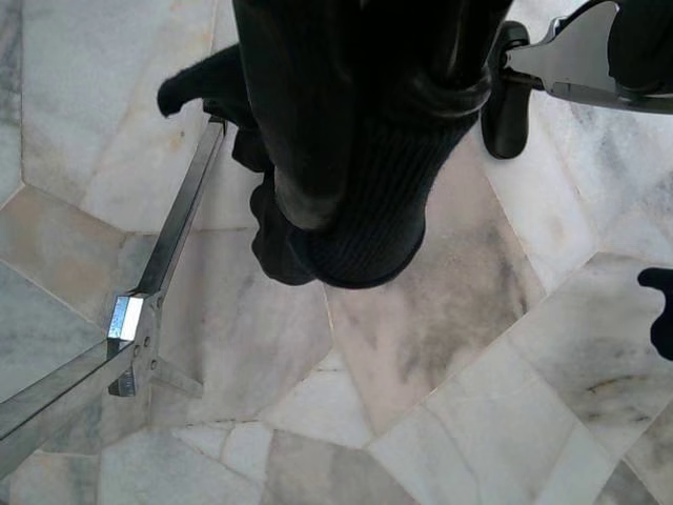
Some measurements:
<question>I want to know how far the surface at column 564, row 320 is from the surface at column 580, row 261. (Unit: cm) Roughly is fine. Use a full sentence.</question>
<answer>The distance from the surface at column 564, row 320 to the surface at column 580, row 261 is 10 cm.</answer>
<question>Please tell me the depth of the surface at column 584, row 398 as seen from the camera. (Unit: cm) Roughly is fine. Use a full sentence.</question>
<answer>In camera coordinates, the surface at column 584, row 398 has a depth of 73 cm.</answer>
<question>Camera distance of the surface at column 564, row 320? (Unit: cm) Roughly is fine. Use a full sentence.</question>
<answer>The camera sees the surface at column 564, row 320 at a depth of 70 cm.</answer>
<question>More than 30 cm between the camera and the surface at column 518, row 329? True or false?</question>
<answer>True.</answer>
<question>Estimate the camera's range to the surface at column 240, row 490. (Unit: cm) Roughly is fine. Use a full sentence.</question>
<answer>The surface at column 240, row 490 is at a depth of 73 cm.</answer>
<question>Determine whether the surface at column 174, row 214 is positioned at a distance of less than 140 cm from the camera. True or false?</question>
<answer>True.</answer>
